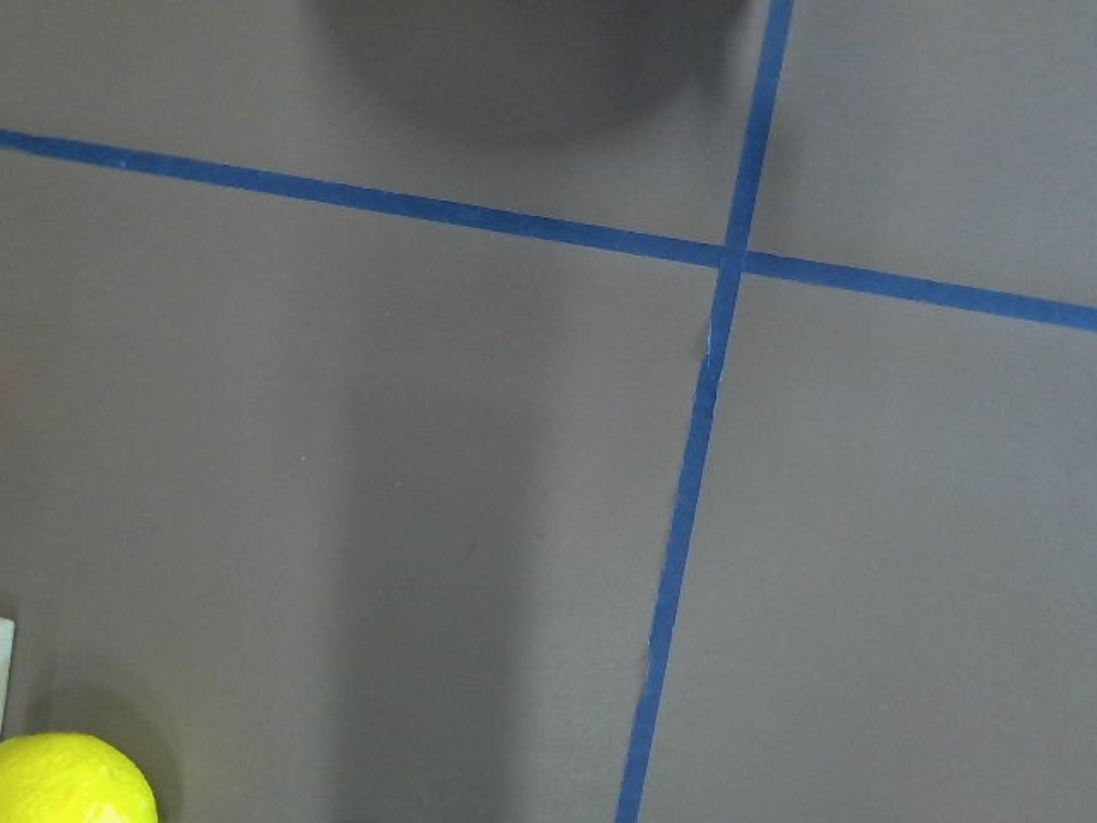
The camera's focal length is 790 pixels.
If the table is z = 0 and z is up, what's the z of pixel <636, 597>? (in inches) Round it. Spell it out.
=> Zero inches
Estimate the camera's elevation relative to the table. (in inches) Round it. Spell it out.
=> Fourteen inches
